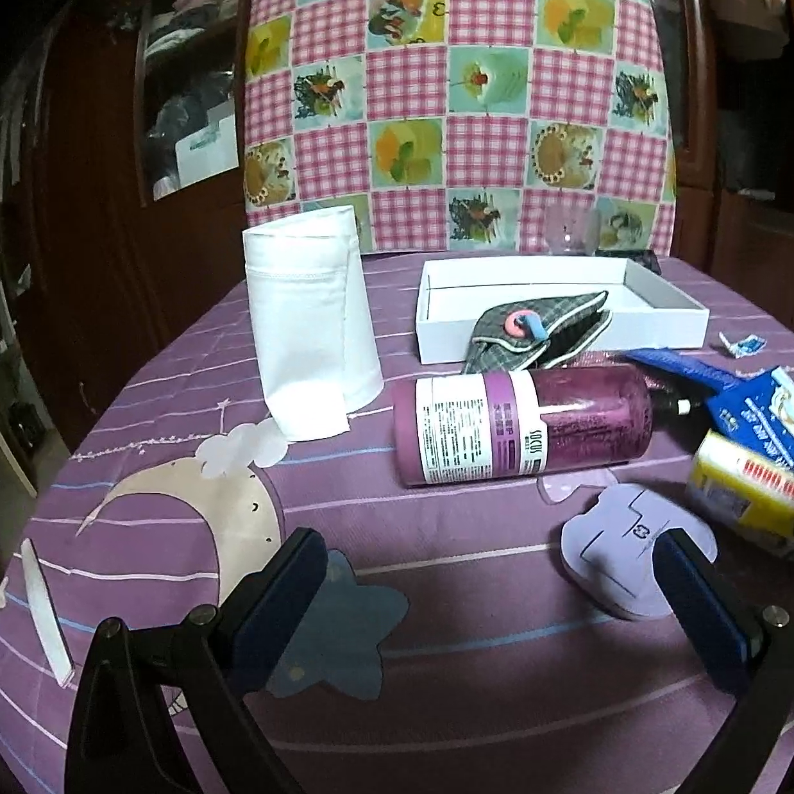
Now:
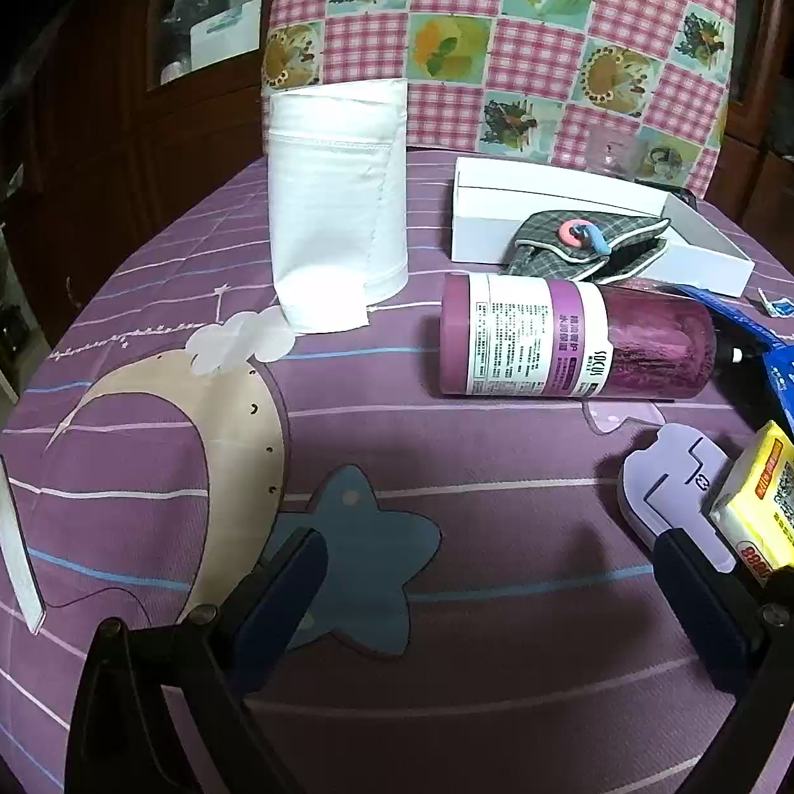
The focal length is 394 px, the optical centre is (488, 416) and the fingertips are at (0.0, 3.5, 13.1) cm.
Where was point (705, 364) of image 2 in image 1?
[644, 423]
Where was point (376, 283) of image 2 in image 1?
[353, 392]
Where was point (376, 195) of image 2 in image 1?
[340, 316]
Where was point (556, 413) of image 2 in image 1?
[511, 491]
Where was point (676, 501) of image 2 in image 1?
[615, 553]
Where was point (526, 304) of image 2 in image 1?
[464, 400]
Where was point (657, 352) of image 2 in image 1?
[591, 421]
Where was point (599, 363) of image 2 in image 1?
[536, 442]
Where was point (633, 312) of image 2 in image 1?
[565, 389]
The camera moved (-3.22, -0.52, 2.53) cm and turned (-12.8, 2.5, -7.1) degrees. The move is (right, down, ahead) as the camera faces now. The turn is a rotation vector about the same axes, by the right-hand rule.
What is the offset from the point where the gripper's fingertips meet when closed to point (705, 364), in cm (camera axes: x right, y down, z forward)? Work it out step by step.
Match in image 1: (644, 423)
Lens distortion: too large to triangulate
Estimated depth ≈ 17.1 cm
Right of the camera ≈ 10.6 cm
Down from the camera ≈ -2.5 cm
Offset = (right, down, depth) − fingertips = (10.6, -2.5, 17.1) − (0.0, 3.5, 13.1) = (10.6, -6.0, 4.0) cm
If I closed now, would that point be between the fingertips? no
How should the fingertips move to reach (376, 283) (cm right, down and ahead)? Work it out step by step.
Match in image 1: (353, 392)
Lens distortion: small
Corrected for the turn = (353, 392) rotated by (12.8, -2.5, 7.1) degrees = (337, 281)
Shift in x = 337 − 376 = -39 px
Pixels from centre = 337 − 488 = -151 px
Depth = (focal length × move right − pixels from centre × move ahead) ÷ shift = (394 × (-3.22) − (-151) × 2.53) ÷ (-39) = (-1268.68 − (-382.03)) ÷ (-39) = -886.65 ÷ (-39) = 22.7 cm
Right of the camera ≈ -6.9 cm
Down from the camera ≈ -8.3 cm
Offset = (right, down, depth) − fingertips = (-6.9, -8.3, 22.7) − (0.0, 3.5, 13.1) = (-6.9, -11.8, 9.6) cm
If I closed now, would that point be between the fingertips? no
